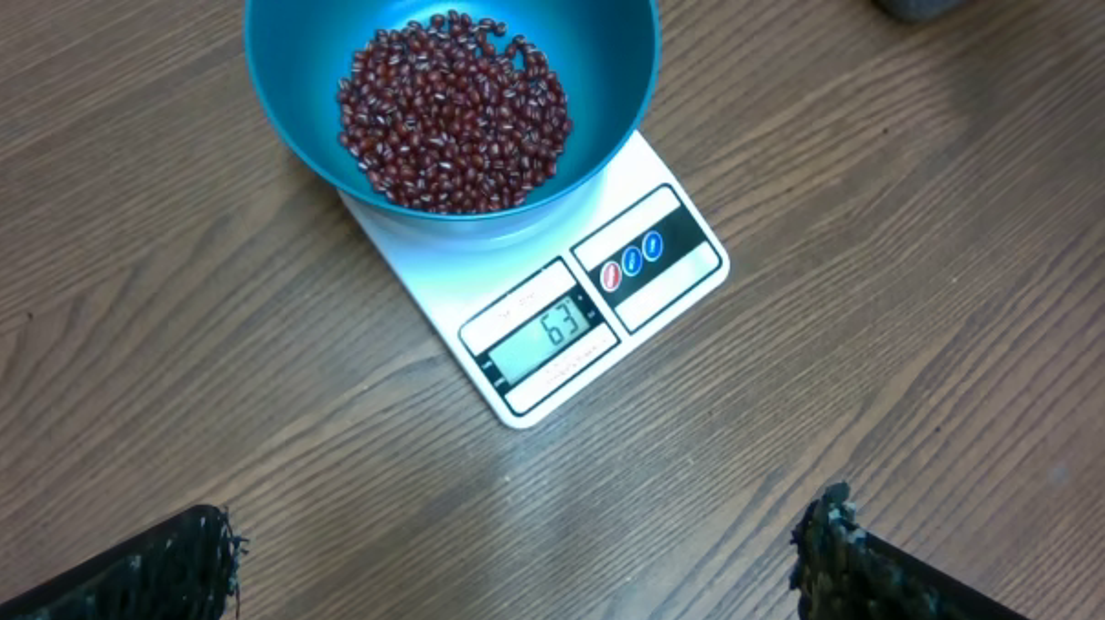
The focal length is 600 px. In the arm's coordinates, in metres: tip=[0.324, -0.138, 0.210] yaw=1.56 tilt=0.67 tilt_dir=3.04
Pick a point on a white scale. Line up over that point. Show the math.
White scale: at (546, 286)
Where the gripper would land: (488, 481)
Gap right in the image ≈ 0.027 m
Gap up in the image ≈ 0.099 m
Image right, in the arm's axes = (cos(yaw), sin(yaw)) = (cos(1.56), sin(1.56)) = (0.011, 1.000)
Image up, in the arm's axes = (-sin(yaw), cos(yaw)) = (-1.000, 0.011)
Move = gap right * image right + gap up * image up = 0.027 * (0.011, 1.000) + 0.099 * (-1.000, 0.011) = (-0.099, 0.028) m
Goal = tip + move = (0.324, -0.138) + (-0.099, 0.028) = (0.225, -0.110) m
Length of the move = sqrt((-0.099)^2 + 0.028^2) = 0.103 m
Lined up before the move (within 0.02 m)? 0.103 >= 0.02, so no
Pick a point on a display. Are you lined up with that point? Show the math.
Display: at (538, 341)
Where the gripper would land: (488, 481)
Gap right in the image ≈ 0.023 m
Gap up in the image ≈ 0.071 m
Image right, in the arm's axes = (cos(yaw), sin(yaw)) = (cos(1.56), sin(1.56)) = (0.011, 1.000)
Image up, in the arm's axes = (-sin(yaw), cos(yaw)) = (-1.000, 0.011)
Move = gap right * image right + gap up * image up = 0.023 * (0.011, 1.000) + 0.071 * (-1.000, 0.011) = (-0.071, 0.024) m
Goal = tip + move = (0.324, -0.138) + (-0.071, 0.024) = (0.253, -0.114) m
Length of the move = sqrt((-0.071)^2 + 0.024^2) = 0.075 m
Lined up (within 0.02 m)? 0.075 >= 0.02, so no
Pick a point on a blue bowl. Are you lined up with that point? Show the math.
Blue bowl: at (599, 39)
Where the gripper would land: (488, 481)
Gap right in the image ≈ 0.047 m
Gap up in the image ≈ 0.209 m
Image right, in the arm's axes = (cos(yaw), sin(yaw)) = (cos(1.56), sin(1.56)) = (0.011, 1.000)
Image up, in the arm's axes = (-sin(yaw), cos(yaw)) = (-1.000, 0.011)
Move = gap right * image right + gap up * image up = 0.047 * (0.011, 1.000) + 0.209 * (-1.000, 0.011) = (-0.208, 0.049) m
Goal = tip + move = (0.324, -0.138) + (-0.208, 0.049) = (0.116, -0.089) m
Length of the move = sqrt((-0.208)^2 + 0.049^2) = 0.214 m
Lined up (within 0.02 m)? 0.214 >= 0.02, so no
